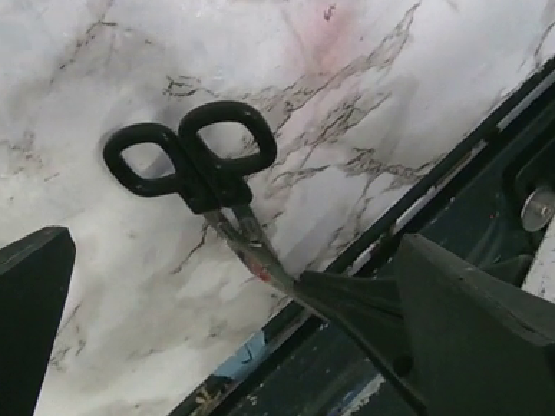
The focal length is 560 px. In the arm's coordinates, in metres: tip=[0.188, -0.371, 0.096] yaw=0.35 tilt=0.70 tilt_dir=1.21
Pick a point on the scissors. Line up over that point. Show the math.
Scissors: at (208, 180)
Going straight down, the gripper lands at: (136, 162)
Offset right in the image ≈ 0.023 m
Offset up in the image ≈ -0.006 m
Image right, in the arm's axes = (cos(yaw), sin(yaw)) = (cos(0.35), sin(0.35)) = (0.939, 0.343)
Image up, in the arm's axes = (-sin(yaw), cos(yaw)) = (-0.343, 0.939)
Move = offset right × image right + offset up × image up = 0.023 × (0.939, 0.343) + (-0.006) × (-0.343, 0.939) = (0.024, 0.002) m
Goal = tip + move = (0.188, -0.371) + (0.024, 0.002) = (0.212, -0.369) m
Distance to move = √(0.024² + 0.002²) = 0.024 m
Already lined up (within 0.02 m)? 0.024 ≥ 0.02, so no
